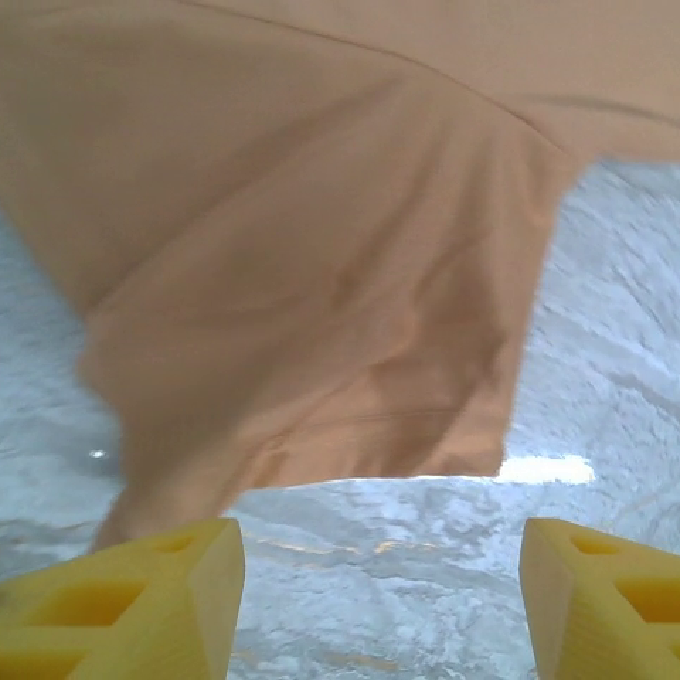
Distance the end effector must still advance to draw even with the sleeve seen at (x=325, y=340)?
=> around 7.8 centimetres
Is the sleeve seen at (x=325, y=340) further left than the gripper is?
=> yes
